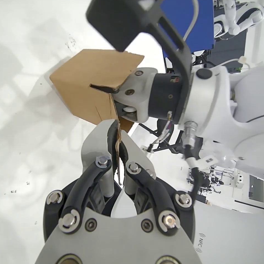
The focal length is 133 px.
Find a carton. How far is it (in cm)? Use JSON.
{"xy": [87, 91], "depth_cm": 16.6}
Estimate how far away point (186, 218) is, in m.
0.06
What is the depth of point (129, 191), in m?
0.09
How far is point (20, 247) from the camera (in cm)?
20.0
